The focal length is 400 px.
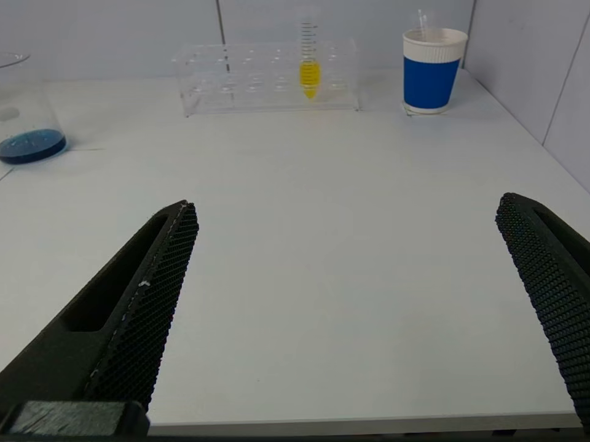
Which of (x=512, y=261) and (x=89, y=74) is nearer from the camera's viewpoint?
(x=512, y=261)

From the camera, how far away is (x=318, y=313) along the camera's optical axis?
0.895 feet

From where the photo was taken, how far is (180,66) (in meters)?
0.526

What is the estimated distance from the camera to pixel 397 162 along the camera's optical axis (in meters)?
0.426

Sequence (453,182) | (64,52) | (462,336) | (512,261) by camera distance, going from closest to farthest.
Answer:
(462,336)
(512,261)
(453,182)
(64,52)

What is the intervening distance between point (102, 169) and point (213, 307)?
0.841 ft

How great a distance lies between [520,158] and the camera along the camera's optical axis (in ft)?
1.379

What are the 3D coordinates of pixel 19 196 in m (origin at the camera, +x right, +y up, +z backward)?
(-0.276, 0.024, -0.415)

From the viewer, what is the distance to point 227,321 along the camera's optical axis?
27.4 centimetres

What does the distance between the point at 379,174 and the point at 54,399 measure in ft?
1.229

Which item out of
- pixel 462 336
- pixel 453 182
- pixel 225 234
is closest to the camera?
pixel 462 336

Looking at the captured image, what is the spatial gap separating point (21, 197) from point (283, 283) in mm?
298

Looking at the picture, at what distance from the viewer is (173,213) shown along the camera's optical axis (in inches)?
4.57

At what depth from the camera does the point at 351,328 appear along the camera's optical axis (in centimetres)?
26.2

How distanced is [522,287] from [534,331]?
0.038 m

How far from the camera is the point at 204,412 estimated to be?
22.4 cm

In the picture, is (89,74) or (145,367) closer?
(145,367)

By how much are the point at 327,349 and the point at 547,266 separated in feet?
0.577

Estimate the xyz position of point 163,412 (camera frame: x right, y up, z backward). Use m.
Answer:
(-0.073, -0.107, -0.226)

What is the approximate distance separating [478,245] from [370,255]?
8.9cm

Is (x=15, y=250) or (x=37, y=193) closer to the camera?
(x=15, y=250)

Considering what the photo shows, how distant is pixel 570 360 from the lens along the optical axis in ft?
0.276

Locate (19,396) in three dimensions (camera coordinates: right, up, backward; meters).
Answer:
(-0.044, -0.028, -0.066)
